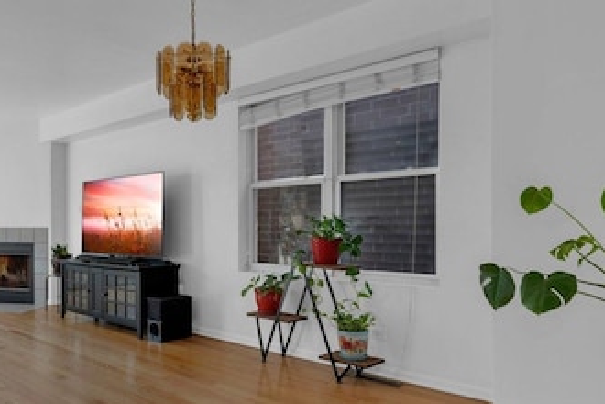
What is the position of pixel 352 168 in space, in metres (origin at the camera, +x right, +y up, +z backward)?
(0.34, 0.25, -4.15)

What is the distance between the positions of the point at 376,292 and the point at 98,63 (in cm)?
308

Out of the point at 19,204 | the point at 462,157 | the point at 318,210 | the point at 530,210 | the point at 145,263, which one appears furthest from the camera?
the point at 19,204

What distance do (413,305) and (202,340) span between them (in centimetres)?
203

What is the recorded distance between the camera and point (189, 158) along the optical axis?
5.08 metres

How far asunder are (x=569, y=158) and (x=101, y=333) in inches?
162

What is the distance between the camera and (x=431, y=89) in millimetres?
3780

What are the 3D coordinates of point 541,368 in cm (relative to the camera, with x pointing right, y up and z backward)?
(117, -85, -289)

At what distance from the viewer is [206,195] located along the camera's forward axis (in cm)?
494

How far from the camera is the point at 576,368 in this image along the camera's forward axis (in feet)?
9.21

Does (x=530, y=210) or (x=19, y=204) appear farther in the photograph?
(x=19, y=204)

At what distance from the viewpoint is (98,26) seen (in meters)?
3.65

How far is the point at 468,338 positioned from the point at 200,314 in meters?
2.51

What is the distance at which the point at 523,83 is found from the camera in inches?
119

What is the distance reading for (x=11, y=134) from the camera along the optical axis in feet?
21.3

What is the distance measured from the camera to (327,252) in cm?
377

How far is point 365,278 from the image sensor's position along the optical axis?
3.99 m

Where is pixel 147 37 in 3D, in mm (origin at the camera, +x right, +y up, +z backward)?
(-1216, 1271, -3921)

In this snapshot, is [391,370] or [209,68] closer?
[209,68]

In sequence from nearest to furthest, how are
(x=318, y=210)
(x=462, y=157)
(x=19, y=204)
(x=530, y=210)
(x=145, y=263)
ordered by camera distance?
(x=530, y=210), (x=462, y=157), (x=318, y=210), (x=145, y=263), (x=19, y=204)

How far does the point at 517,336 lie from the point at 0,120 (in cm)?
642

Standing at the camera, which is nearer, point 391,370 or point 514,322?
point 514,322

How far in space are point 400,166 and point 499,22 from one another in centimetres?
113
